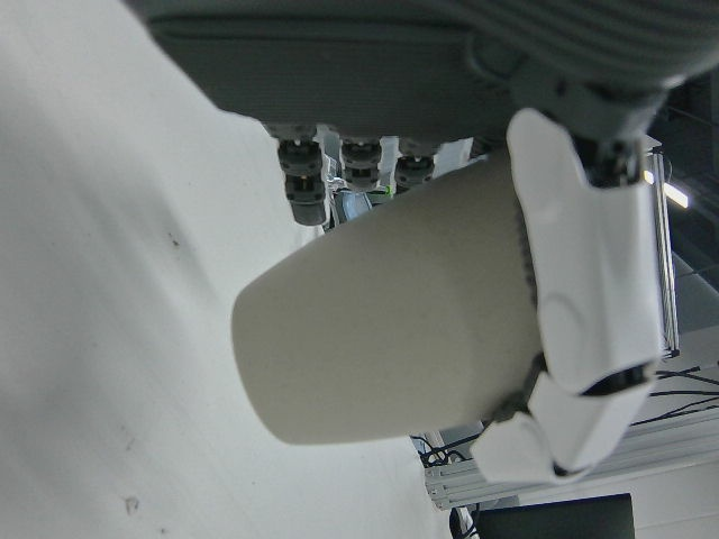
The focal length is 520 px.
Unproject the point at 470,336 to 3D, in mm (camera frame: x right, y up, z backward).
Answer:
(23, -14, -108)

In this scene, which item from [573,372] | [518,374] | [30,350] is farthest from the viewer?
[30,350]

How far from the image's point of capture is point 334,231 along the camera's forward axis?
0.427 feet

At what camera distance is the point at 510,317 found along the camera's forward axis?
0.345 feet

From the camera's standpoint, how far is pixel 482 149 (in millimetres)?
125

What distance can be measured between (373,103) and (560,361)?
0.052 m

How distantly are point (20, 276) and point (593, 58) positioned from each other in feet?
0.648

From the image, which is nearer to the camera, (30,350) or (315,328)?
(315,328)

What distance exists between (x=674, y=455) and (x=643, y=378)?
79.6cm

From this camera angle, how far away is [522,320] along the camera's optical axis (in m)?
0.104

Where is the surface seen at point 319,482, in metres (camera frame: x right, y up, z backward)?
(-0.032, -0.165, -0.398)

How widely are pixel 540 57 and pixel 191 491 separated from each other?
0.247m

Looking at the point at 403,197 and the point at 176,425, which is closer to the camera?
the point at 403,197

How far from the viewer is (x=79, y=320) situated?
208 millimetres

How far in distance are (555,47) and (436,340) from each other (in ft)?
0.212

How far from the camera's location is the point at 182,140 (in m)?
0.337

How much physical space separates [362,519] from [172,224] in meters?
0.324

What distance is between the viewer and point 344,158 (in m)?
0.196

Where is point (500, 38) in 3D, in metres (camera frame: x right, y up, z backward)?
(0.018, 0.029, -0.065)

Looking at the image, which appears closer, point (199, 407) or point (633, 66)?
point (633, 66)

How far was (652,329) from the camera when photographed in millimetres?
77

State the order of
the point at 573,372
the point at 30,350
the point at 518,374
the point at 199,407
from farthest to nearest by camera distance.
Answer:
the point at 199,407, the point at 30,350, the point at 518,374, the point at 573,372

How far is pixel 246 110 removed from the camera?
0.294 feet
